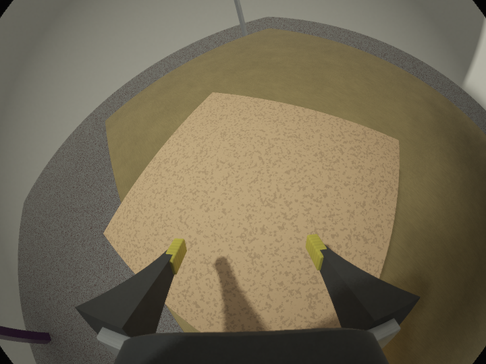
distance from camera to the box located at (260,211)? Answer in cm.
14 cm

distance from camera to pixel (296,209)? Answer in cm.
13 cm

distance from camera to pixel (275,168)? Answer in cm.
15 cm

distance from camera to pixel (97,213)? Answer in cm.
137 cm

distance from camera to pixel (344,183)? Answer in cm.
13 cm

distance from camera to pixel (196,74)? Answer in cm.
44 cm

